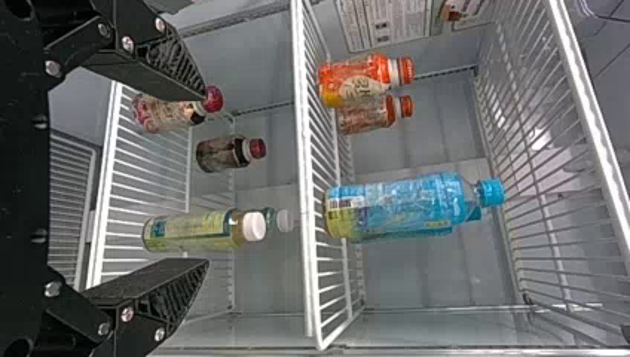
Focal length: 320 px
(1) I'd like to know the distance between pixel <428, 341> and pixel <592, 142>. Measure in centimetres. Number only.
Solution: 25.8
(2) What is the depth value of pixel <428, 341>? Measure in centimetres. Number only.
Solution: 35.4
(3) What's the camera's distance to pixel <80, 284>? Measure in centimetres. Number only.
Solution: 81.7
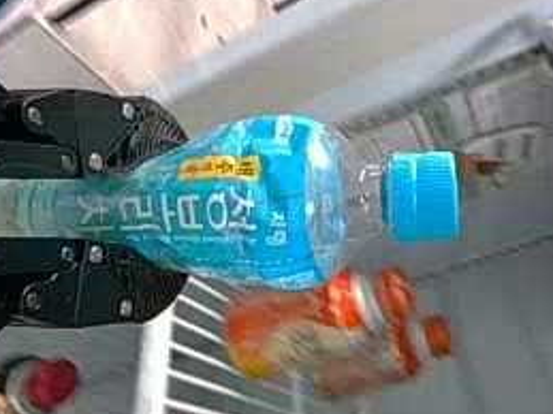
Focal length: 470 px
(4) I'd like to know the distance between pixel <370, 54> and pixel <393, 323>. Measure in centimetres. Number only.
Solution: 18.2
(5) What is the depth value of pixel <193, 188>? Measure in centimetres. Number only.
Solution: 13.5
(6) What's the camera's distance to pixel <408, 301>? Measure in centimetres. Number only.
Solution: 30.1
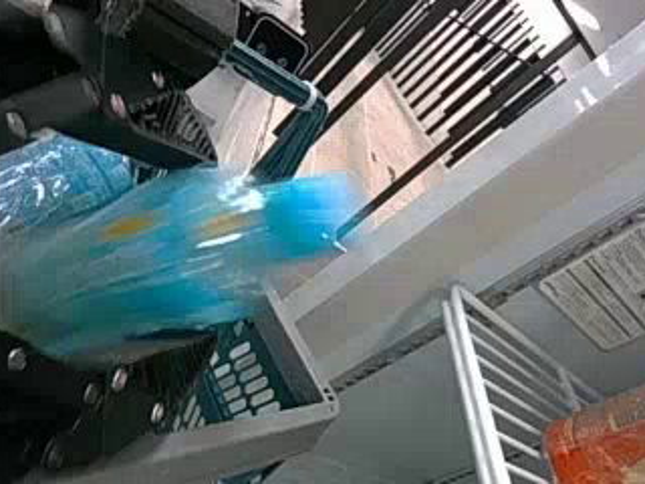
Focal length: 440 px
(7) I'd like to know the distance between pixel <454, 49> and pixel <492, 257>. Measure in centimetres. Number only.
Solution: 368.4
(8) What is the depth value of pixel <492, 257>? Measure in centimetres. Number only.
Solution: 30.8
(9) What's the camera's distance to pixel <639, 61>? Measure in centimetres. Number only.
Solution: 21.9
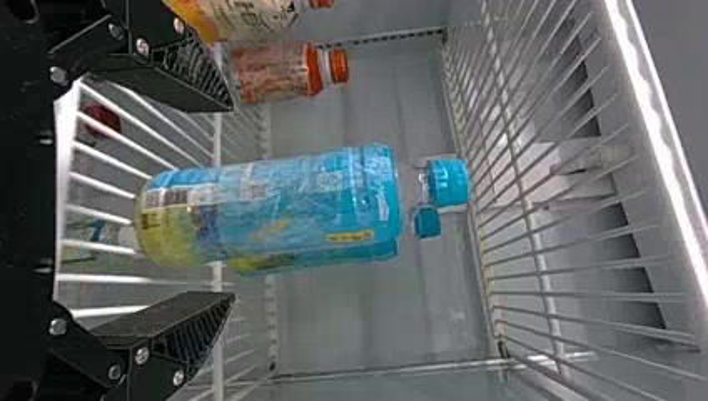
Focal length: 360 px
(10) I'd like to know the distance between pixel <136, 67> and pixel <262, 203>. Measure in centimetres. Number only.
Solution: 10.4
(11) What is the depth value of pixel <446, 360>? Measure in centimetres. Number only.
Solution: 46.3
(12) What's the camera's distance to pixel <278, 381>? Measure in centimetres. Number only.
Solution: 43.4
